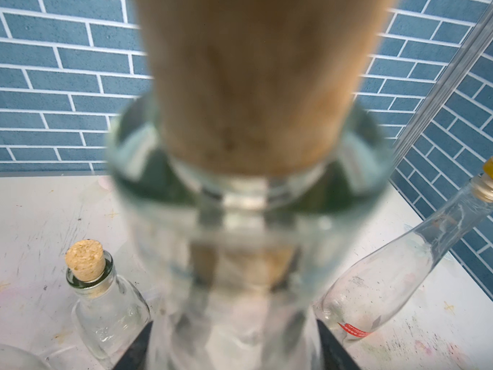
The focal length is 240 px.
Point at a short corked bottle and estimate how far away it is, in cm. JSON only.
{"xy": [110, 313], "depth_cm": 19.9}
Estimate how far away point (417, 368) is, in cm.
40.5
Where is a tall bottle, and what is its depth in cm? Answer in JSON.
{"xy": [373, 289], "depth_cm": 29.5}
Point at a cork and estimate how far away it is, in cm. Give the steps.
Position in the image: (84, 258)
Opposite edges: (77, 242), (96, 279)
Size in the image = sqrt((96 - 77)**2 + (279 - 242)**2) = 42 px
Real size ~ 2.8 cm
Depth = focal length * real size / size in the image = 240 * 2.8 / 42 = 16.0 cm
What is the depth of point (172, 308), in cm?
7.6
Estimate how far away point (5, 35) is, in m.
0.395
